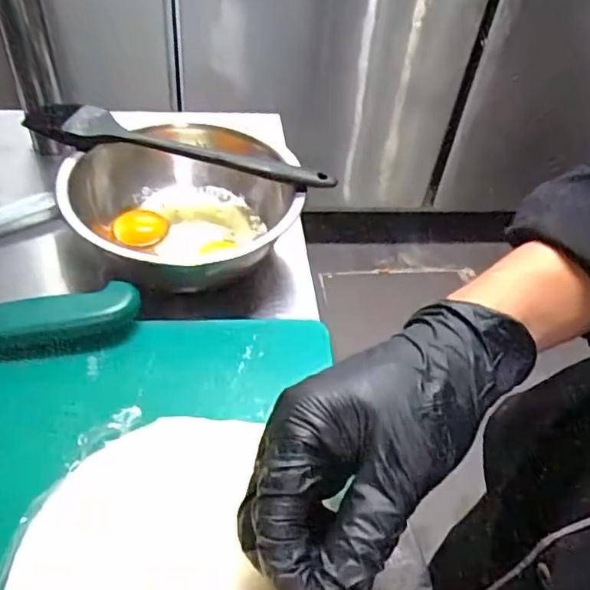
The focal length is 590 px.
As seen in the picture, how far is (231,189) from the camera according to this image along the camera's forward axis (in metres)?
0.52

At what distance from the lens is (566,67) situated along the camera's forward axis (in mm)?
1493

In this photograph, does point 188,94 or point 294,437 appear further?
point 188,94

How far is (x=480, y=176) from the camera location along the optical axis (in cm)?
169.4

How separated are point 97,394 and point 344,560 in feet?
0.68

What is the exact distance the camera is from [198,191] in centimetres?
51.9

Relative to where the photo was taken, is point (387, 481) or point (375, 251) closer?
point (387, 481)

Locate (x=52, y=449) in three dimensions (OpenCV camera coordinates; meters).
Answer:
(-0.141, 0.090, 0.342)

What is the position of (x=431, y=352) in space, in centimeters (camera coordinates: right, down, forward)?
(5.6, 2.4, 24.2)

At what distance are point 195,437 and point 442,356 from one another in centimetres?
15.2

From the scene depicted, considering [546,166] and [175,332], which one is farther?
[546,166]

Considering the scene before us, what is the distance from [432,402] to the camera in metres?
0.23

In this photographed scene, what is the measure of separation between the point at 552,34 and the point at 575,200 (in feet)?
4.37

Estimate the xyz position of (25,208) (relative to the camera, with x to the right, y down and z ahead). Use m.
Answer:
(-0.218, -0.070, 0.475)

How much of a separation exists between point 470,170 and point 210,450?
1.51m

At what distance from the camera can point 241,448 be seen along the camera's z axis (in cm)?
32.0

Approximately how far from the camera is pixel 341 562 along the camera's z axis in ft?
0.68

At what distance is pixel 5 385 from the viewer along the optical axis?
1.182 ft

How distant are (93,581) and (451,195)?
161.1cm

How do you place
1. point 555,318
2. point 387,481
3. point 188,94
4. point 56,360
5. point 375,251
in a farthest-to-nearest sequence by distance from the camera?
point 375,251 > point 188,94 > point 56,360 > point 555,318 > point 387,481

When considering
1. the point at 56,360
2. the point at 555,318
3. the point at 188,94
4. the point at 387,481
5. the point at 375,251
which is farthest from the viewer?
the point at 375,251

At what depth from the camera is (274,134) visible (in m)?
0.65

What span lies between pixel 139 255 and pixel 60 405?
0.342 ft
